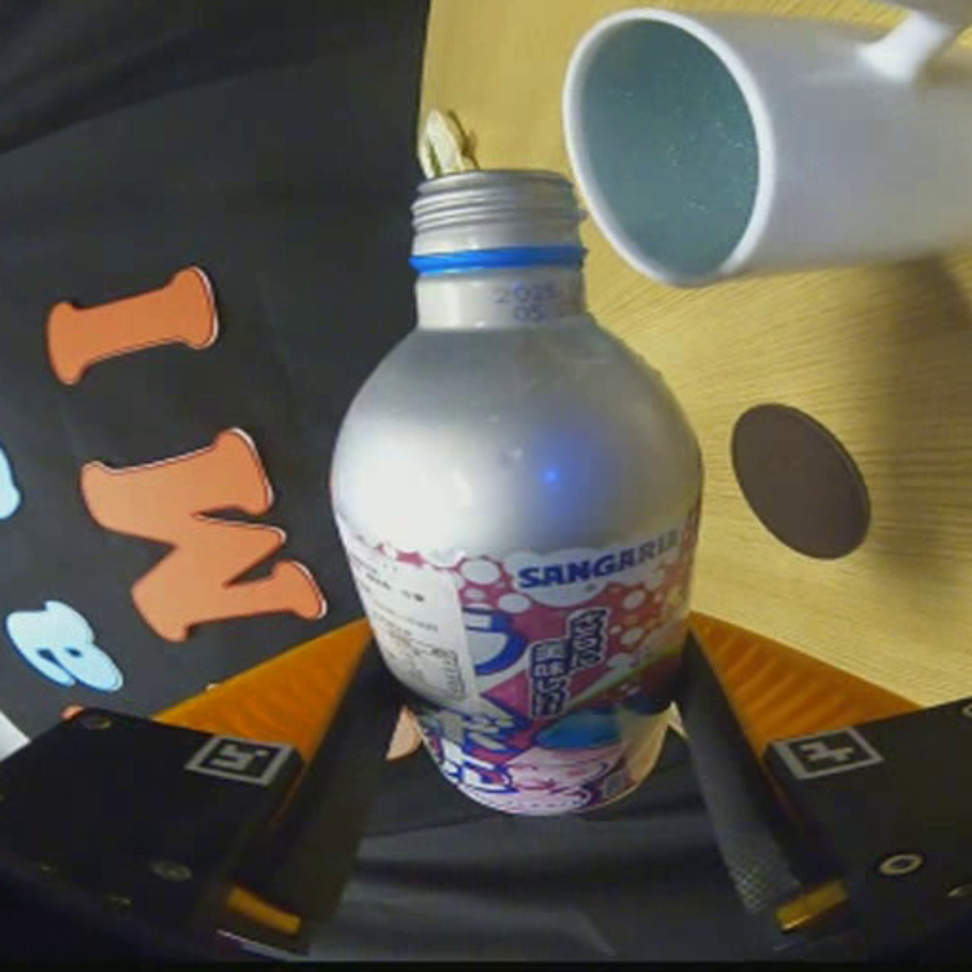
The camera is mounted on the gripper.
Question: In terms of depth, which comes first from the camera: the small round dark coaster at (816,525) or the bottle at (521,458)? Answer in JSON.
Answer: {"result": "bottle"}

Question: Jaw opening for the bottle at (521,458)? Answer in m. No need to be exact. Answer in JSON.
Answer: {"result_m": 0.06}

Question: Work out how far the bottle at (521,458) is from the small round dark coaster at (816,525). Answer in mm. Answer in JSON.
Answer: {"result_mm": 166}

